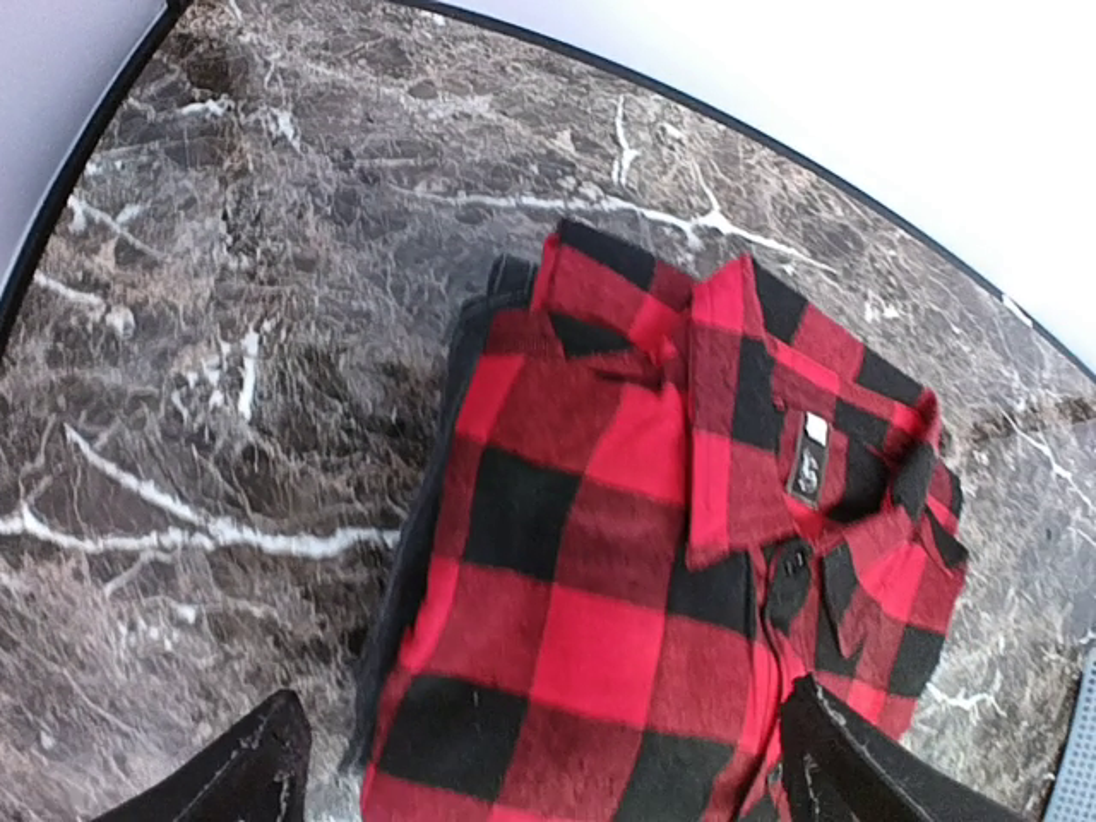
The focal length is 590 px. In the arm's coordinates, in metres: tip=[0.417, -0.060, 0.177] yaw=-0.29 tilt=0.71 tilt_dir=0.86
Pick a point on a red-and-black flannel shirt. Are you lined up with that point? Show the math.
Red-and-black flannel shirt: pixel (637, 589)
Spot straight below the gripper: (458, 650)
Error right in the image: about 0.057 m
Error up in the image: about 0.016 m
Image right, in the arm's axes = (cos(yaw), sin(yaw)) = (cos(-0.29), sin(-0.29)) = (0.958, -0.286)
Image up, in the arm's axes = (-sin(yaw), cos(yaw)) = (0.286, 0.958)
Move = error right * image right + error up * image up = 0.057 * (0.958, -0.286) + 0.016 * (0.286, 0.958) = (0.059, -0.001) m
Goal = tip + move = (0.417, -0.060) + (0.059, -0.001) = (0.476, -0.061) m
Distance to move = sqrt(0.059^2 + (-0.001)^2) = 0.059 m
Lined up (within 0.02 m)? 0.059 >= 0.02, so no
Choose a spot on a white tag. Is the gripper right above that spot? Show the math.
White tag: pixel (816, 427)
Spot straight below the gripper: (458, 650)
Error right in the image: about 0.150 m
Error up in the image: about 0.074 m
Image right, in the arm's axes = (cos(yaw), sin(yaw)) = (cos(-0.29), sin(-0.29)) = (0.958, -0.286)
Image up, in the arm's axes = (-sin(yaw), cos(yaw)) = (0.286, 0.958)
Move = error right * image right + error up * image up = 0.150 * (0.958, -0.286) + 0.074 * (0.286, 0.958) = (0.165, 0.028) m
Goal = tip + move = (0.417, -0.060) + (0.165, 0.028) = (0.582, -0.032) m
Distance to move = sqrt(0.165^2 + 0.028^2) = 0.167 m
Lined up (within 0.02 m)? 0.167 >= 0.02, so no
